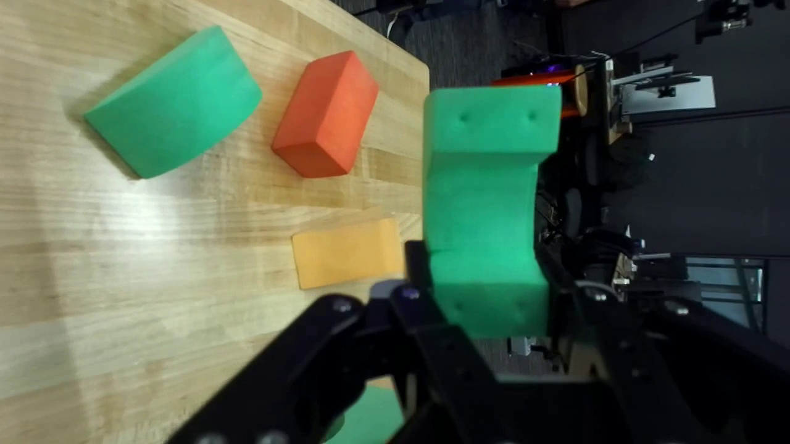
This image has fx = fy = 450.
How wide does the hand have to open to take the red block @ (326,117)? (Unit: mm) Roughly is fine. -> The width of the red block @ (326,117) is 50 mm.
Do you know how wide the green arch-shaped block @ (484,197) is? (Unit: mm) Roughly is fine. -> The true width of the green arch-shaped block @ (484,197) is 38 mm.
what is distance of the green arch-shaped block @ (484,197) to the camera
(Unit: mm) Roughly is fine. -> The camera is separated from the green arch-shaped block @ (484,197) by 152 mm.
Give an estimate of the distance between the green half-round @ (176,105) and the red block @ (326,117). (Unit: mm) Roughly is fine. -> The direct distance between the green half-round @ (176,105) and the red block @ (326,117) works out to 91 mm.
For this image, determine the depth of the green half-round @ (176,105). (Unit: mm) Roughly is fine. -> The depth of the green half-round @ (176,105) is 191 mm.
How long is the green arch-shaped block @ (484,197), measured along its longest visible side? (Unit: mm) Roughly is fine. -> Taking its longest dimension, the green arch-shaped block @ (484,197) measures about 79 mm.
